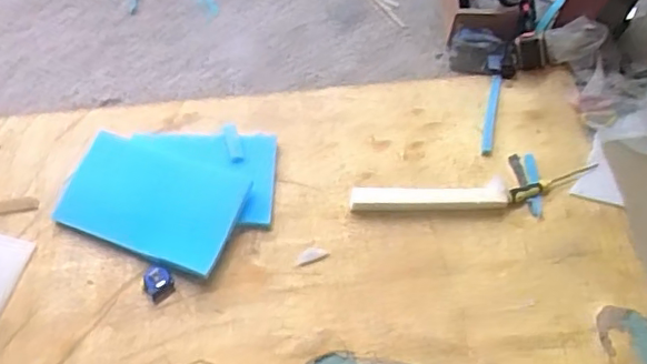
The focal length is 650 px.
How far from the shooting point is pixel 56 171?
4.851 ft

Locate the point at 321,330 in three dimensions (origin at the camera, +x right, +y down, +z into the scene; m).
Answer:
(-0.003, 0.298, 1.301)

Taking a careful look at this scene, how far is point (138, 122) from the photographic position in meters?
1.55

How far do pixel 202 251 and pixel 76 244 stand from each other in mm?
277

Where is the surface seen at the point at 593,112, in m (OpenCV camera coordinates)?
(0.627, -0.162, 1.508)

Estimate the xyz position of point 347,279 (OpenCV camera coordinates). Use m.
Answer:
(0.050, 0.203, 1.353)

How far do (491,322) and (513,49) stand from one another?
0.65 m

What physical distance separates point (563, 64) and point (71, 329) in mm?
1252

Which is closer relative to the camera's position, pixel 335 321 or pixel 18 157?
pixel 335 321

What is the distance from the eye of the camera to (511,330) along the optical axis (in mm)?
1307

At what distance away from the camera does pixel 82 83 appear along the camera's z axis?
168.7 cm

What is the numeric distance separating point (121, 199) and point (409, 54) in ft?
2.56

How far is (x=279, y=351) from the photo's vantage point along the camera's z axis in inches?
50.51

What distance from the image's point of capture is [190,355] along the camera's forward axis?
1.28 metres

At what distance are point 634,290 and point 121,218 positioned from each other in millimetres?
1095

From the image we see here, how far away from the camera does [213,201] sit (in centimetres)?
142.8

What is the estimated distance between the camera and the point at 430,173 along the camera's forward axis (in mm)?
1461

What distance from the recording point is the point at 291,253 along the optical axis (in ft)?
4.51

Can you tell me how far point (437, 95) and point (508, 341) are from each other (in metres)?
0.59

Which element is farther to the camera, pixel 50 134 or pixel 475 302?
pixel 50 134
